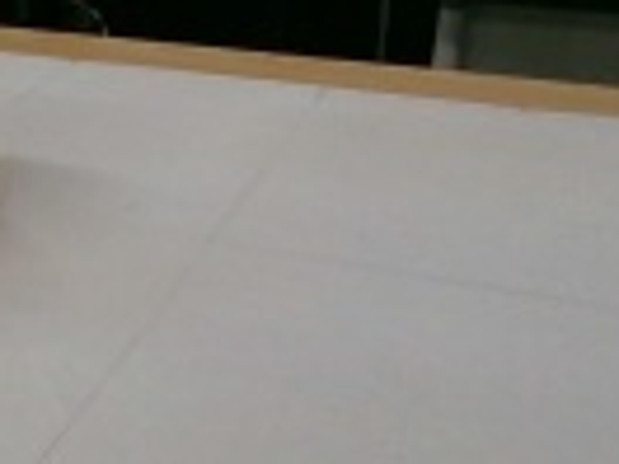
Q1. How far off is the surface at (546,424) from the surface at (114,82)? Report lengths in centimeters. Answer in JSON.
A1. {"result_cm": 26.8}

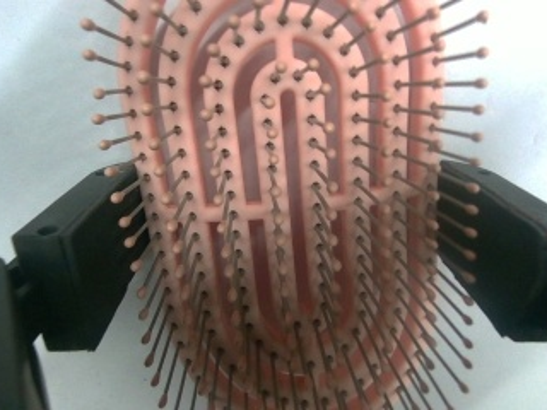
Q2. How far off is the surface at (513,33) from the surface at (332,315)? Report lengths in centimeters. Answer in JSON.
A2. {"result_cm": 8.1}

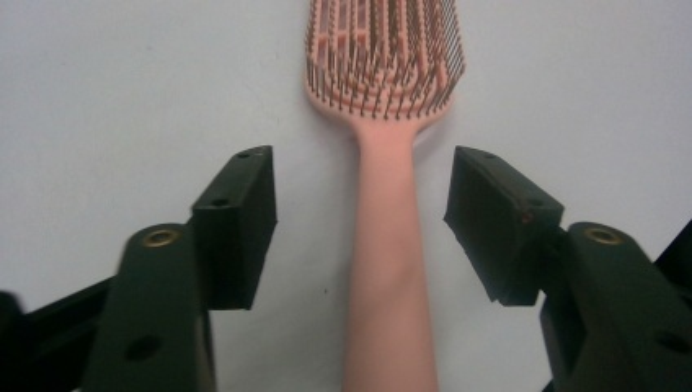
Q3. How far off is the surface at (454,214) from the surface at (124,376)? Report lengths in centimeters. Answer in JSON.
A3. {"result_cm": 9.0}

